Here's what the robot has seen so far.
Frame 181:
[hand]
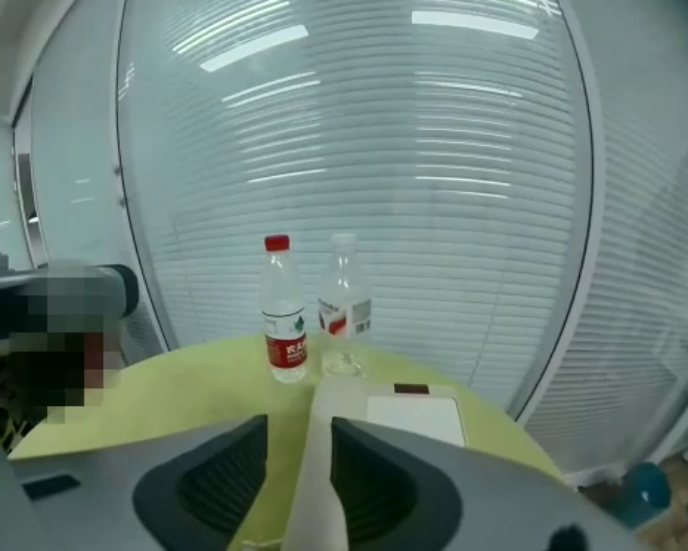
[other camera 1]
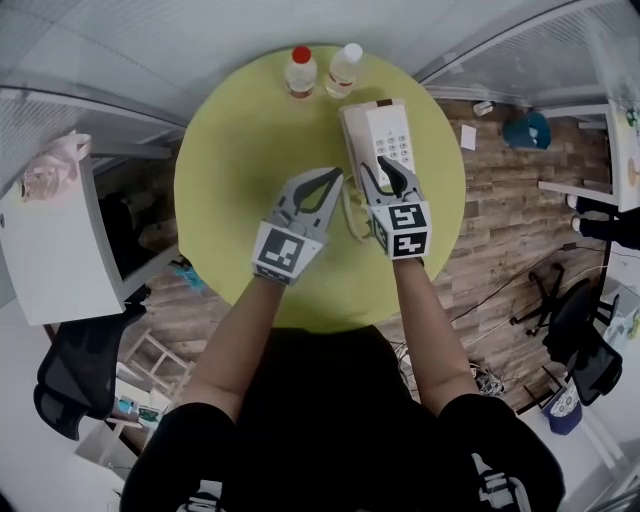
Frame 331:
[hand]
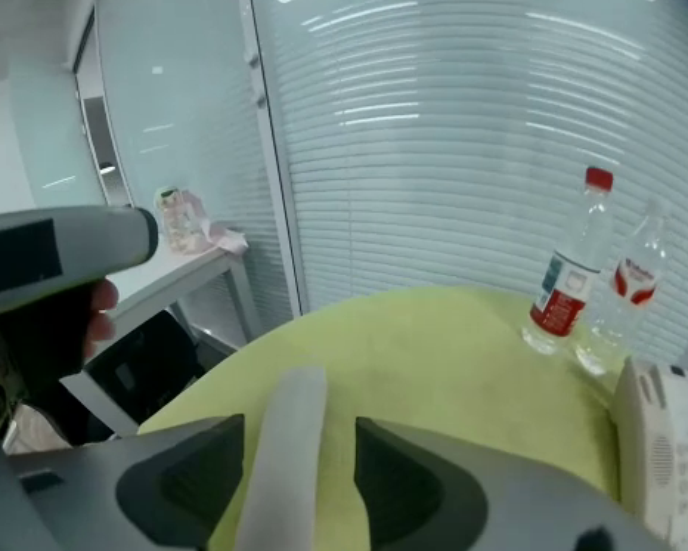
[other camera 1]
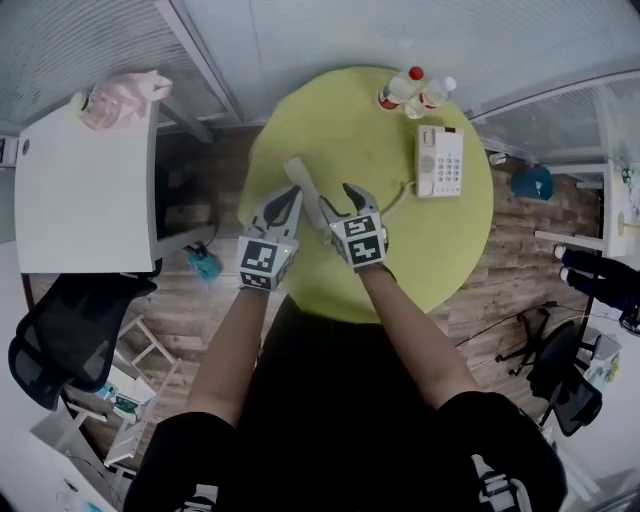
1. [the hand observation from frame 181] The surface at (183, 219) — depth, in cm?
Around 48.7 cm.
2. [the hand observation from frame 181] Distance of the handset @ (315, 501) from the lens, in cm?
Roughly 13.9 cm from the viewpoint.
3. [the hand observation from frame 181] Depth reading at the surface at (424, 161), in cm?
I'd say 38.8 cm.
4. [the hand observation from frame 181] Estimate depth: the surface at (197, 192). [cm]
46.2 cm or so.
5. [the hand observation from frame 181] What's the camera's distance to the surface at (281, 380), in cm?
Estimated at 32.8 cm.
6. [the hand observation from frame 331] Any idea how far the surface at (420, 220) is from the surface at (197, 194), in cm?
73.5 cm
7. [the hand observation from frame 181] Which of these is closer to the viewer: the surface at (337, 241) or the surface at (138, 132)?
The surface at (337, 241) is the nearer one.
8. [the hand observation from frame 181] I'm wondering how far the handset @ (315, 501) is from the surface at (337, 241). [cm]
Roughly 26.9 cm.
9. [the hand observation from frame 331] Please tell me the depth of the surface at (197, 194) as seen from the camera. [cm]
The depth is 68.6 cm.
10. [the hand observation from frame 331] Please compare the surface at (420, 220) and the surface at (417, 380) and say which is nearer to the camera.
The surface at (417, 380), by the look of it.
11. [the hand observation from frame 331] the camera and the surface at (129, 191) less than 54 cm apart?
No
